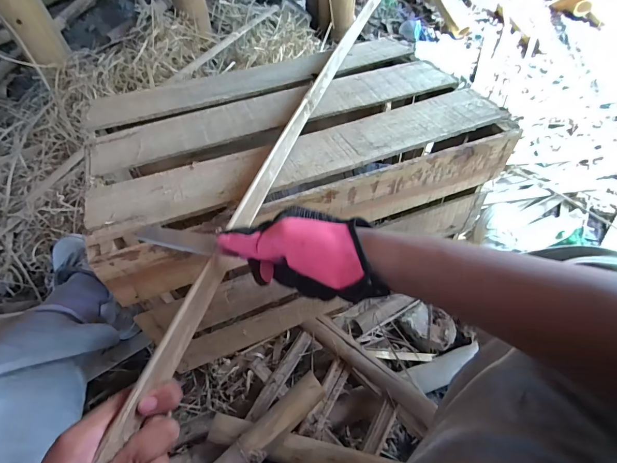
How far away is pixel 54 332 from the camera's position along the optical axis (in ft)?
1.585

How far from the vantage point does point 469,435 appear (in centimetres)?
33.0

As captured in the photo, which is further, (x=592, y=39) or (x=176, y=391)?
(x=592, y=39)

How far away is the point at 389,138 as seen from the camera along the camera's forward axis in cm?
49.3

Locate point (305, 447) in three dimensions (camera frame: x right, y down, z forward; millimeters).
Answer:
(-5, 340, 553)

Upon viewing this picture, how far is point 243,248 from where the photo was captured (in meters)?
0.317

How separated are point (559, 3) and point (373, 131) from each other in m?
1.659

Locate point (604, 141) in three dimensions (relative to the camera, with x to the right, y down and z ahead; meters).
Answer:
(0.937, -0.286, 1.113)

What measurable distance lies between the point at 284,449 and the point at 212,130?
0.505 metres

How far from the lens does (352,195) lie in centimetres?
46.9

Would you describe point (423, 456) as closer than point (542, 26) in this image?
Yes

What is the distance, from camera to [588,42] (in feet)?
4.696

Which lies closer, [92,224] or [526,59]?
[92,224]

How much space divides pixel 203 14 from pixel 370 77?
80.3 centimetres

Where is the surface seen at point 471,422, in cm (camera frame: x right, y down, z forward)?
(15.5, 18.1, 33.4)

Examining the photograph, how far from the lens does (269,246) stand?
0.307 metres

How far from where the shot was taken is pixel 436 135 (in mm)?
491

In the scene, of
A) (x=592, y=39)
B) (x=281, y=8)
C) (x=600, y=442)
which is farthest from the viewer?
(x=592, y=39)

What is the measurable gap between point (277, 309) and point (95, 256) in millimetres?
314

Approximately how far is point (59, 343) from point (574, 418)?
1.869 feet

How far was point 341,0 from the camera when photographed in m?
1.213

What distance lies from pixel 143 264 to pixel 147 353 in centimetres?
39.1

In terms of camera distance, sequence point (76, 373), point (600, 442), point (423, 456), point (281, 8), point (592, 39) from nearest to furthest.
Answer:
point (600, 442)
point (423, 456)
point (76, 373)
point (281, 8)
point (592, 39)
